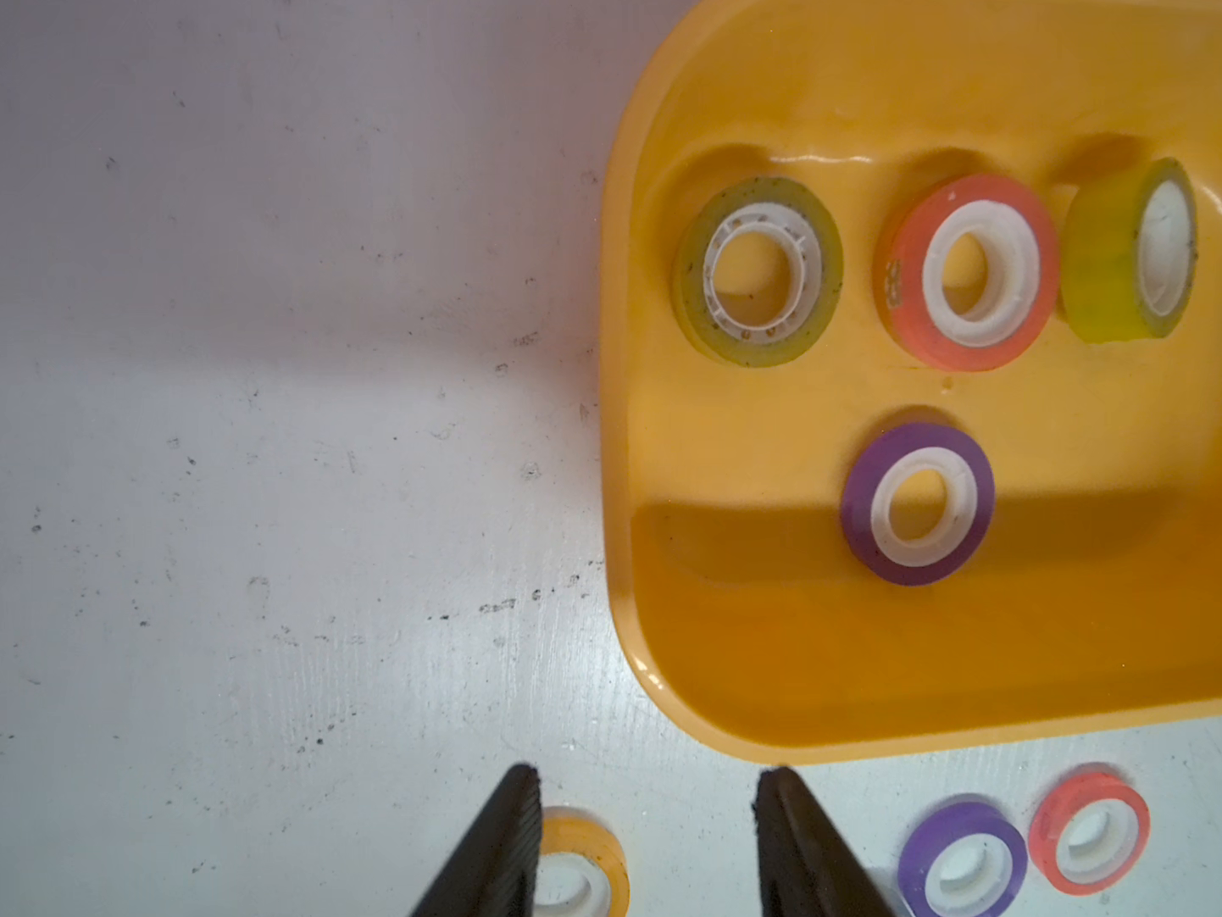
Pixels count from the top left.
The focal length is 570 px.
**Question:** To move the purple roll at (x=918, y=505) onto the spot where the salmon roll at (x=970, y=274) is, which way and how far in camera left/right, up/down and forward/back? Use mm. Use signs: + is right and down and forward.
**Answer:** +9, -71, -17

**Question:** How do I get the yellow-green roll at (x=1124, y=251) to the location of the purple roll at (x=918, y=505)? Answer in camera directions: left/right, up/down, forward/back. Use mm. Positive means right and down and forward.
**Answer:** -48, +73, +29

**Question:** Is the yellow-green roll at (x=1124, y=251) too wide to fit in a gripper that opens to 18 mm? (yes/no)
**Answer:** yes

